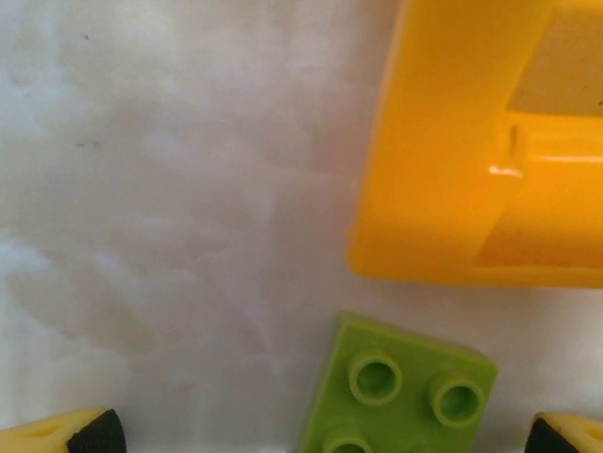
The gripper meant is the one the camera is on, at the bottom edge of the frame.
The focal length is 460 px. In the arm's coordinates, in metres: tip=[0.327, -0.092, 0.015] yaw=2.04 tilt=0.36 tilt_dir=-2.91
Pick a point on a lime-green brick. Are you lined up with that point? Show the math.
Lime-green brick: at (401, 415)
Going straight down, the gripper lands at: (323, 433)
Error right in the picture ≈ 0.014 m
Error up in the picture ≈ 0.008 m
Picture right, in the arm's axes = (cos(yaw), sin(yaw)) = (cos(2.04), sin(2.04)) = (-0.452, 0.892)
Picture up, in the arm's axes = (-sin(yaw), cos(yaw)) = (-0.892, -0.452)
Move = error right × picture right + error up × picture up = 0.014 × (-0.452, 0.892) + 0.008 × (-0.892, -0.452) = (-0.013, 0.009) m
Target = tip + move = (0.327, -0.092) + (-0.013, 0.009) = (0.314, -0.083) m
Distance to move = √((-0.013)² + 0.009²) = 0.016 m
Lined up (within 0.02 m)? 0.016 < 0.02, so yes
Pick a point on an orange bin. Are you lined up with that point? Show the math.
Orange bin: at (444, 159)
Going straight down, the gripper lands at: (323, 433)
Error right in the picture ≈ 0.007 m
Error up in the picture ≈ 0.050 m
Picture right, in the arm's axes = (cos(yaw), sin(yaw)) = (cos(2.04), sin(2.04)) = (-0.452, 0.892)
Picture up, in the arm's axes = (-sin(yaw), cos(yaw)) = (-0.892, -0.452)
Move = error right × picture right + error up × picture up = 0.007 × (-0.452, 0.892) + 0.050 × (-0.892, -0.452) = (-0.048, -0.016) m
Target = tip + move = (0.327, -0.092) + (-0.048, -0.016) = (0.279, -0.108) m
Distance to move = √((-0.048)² + (-0.016)²) = 0.051 m
Lined up (within 0.02 m)? 0.051 ≥ 0.02, so no
